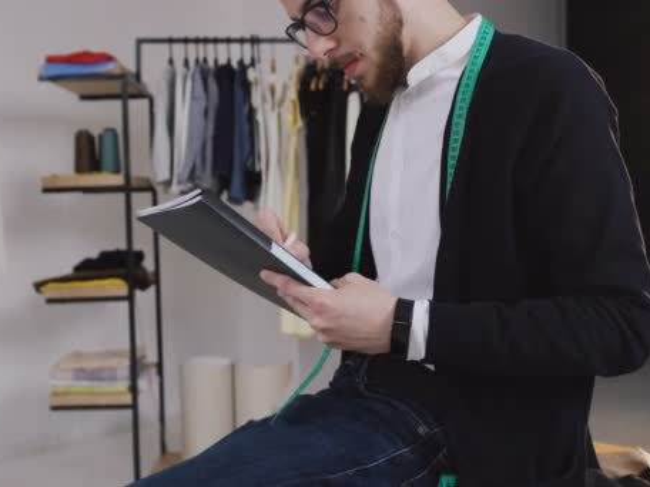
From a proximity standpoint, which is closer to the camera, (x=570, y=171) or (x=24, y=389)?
(x=570, y=171)

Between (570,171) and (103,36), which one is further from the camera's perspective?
(103,36)

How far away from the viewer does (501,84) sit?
0.97m

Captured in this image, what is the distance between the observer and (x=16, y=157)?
346cm

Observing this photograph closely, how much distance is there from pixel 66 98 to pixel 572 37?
10.8ft

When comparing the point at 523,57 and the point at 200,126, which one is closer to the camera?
the point at 523,57

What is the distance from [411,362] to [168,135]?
8.49 ft

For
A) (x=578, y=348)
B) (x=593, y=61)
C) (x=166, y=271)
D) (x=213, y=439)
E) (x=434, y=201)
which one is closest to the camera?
(x=578, y=348)

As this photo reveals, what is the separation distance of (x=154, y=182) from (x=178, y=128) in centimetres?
26

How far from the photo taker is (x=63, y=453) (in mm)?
3494

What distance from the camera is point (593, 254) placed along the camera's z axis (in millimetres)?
852

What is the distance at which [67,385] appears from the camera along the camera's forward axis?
2966 mm

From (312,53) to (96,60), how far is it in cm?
189

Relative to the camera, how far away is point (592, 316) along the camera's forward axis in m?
0.84

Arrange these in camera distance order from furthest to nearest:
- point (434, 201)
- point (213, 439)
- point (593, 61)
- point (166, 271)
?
point (593, 61) → point (166, 271) → point (213, 439) → point (434, 201)

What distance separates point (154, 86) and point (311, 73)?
97 centimetres

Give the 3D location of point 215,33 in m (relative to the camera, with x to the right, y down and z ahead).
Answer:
(-0.54, -1.04, 4.10)

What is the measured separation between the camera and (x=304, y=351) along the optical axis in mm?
3761

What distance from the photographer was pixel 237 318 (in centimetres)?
422

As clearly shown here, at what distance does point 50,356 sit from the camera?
11.7 feet

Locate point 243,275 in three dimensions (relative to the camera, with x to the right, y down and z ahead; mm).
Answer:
(-100, 39, 1011)

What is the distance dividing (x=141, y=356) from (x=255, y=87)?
116 centimetres

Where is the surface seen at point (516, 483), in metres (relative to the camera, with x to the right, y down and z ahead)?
(0.21, 0.27, 0.92)
